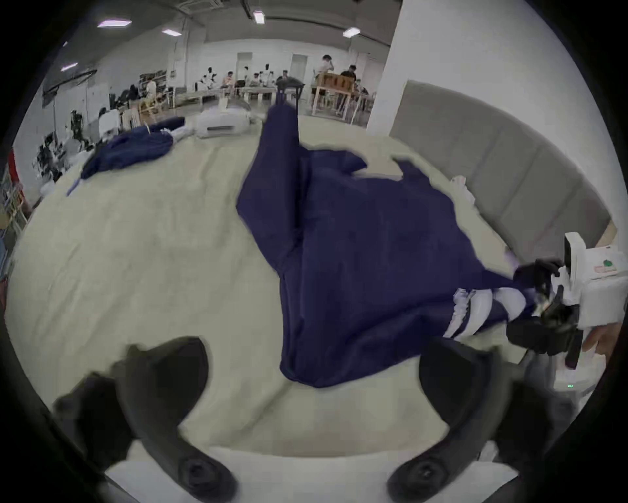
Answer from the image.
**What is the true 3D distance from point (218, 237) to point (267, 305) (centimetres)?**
11.4 centimetres

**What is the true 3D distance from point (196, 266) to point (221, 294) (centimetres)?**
5.1 centimetres

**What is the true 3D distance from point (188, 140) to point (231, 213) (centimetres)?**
43.7 centimetres

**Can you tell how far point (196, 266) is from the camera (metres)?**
0.192 metres

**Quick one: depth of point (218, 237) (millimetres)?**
224 millimetres

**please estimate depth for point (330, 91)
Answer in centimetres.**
303.5 centimetres

